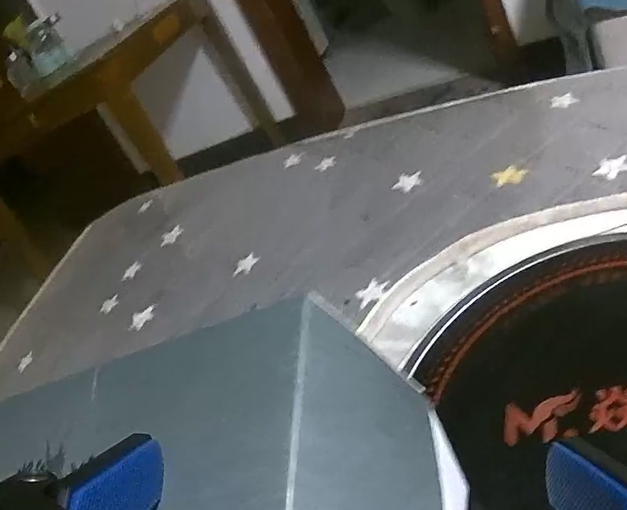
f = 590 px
The estimated depth of the grey box seen at (x=266, y=462) from the camera is 0.129 m.
Between pixel (x=63, y=43) and pixel (x=444, y=10), the one that lies farther from the camera is pixel (x=444, y=10).
The range from the camera to pixel (x=75, y=14) is 2.181 m.
